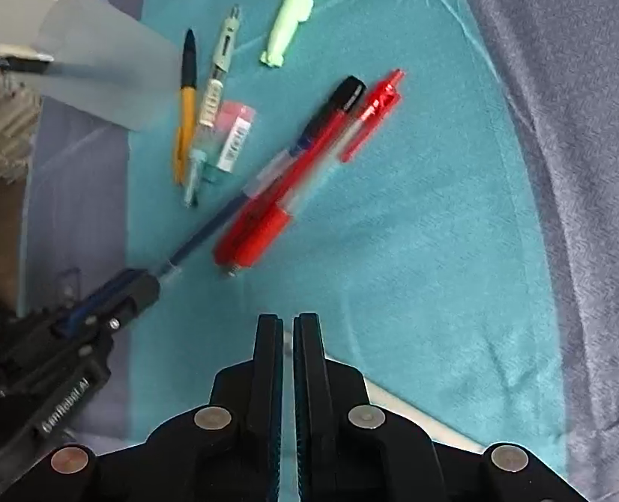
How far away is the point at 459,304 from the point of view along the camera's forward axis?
184 mm

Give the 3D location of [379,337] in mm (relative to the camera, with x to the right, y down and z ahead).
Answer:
(31, 39, 201)

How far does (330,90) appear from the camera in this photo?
0.23m

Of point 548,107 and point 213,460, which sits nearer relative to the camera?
point 213,460

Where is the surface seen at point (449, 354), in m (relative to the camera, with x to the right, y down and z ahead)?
(0.058, 0.044, 0.183)

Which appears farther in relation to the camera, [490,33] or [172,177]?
[172,177]

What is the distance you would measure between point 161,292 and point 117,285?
0.105ft

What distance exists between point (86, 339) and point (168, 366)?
0.205 feet

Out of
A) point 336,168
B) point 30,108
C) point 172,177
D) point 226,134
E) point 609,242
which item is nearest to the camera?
point 609,242

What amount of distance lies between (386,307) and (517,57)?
0.13 metres

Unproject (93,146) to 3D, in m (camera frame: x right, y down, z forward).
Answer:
(-0.179, -0.085, 0.347)

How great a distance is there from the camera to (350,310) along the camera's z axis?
210 millimetres

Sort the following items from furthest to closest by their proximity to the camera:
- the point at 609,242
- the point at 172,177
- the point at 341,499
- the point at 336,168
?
1. the point at 172,177
2. the point at 336,168
3. the point at 609,242
4. the point at 341,499

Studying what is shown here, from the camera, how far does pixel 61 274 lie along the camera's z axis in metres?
0.34

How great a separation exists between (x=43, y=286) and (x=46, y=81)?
7.89 inches

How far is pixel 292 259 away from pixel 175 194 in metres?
0.10

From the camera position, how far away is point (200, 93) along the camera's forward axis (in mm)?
285

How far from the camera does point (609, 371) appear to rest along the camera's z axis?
147mm

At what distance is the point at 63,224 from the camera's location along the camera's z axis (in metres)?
0.35

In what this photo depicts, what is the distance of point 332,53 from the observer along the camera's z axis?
0.23 m

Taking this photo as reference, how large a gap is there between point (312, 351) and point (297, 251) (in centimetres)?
12.7

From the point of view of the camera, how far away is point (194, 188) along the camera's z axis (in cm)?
26.9

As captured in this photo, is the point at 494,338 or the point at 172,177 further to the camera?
the point at 172,177
